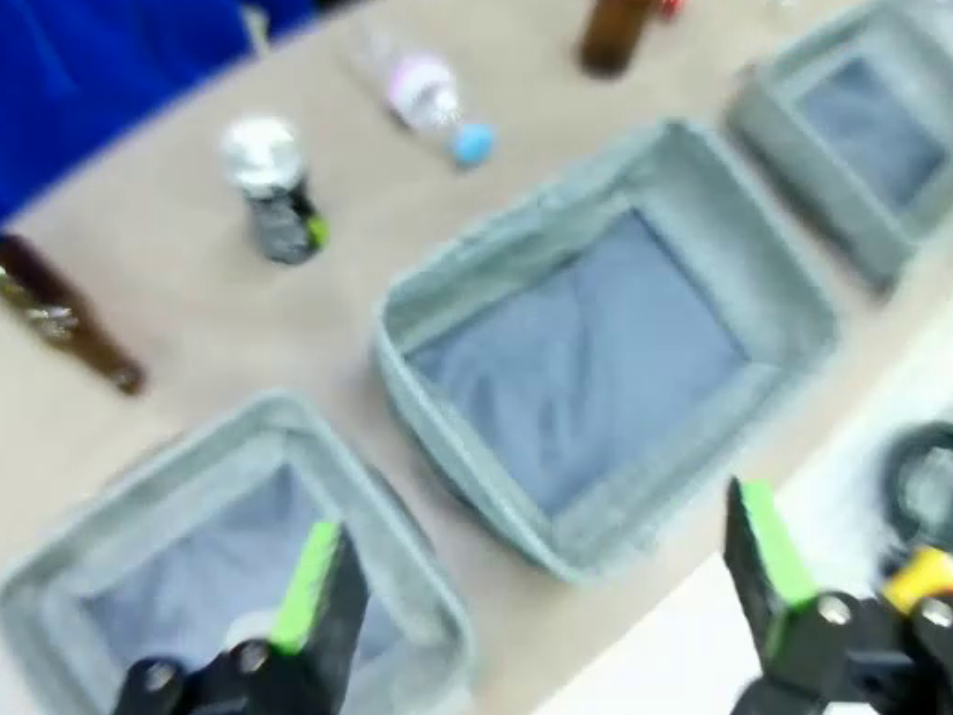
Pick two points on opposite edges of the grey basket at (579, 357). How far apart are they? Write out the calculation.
True size ≈ 21.6 cm
Opposite edges: (513, 208), (708, 484)
Apparent size = √((708 - 513)² + (484 - 208)²) = 338 px
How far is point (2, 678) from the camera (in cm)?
36.9
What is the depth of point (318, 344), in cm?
49.1
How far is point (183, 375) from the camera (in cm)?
46.9
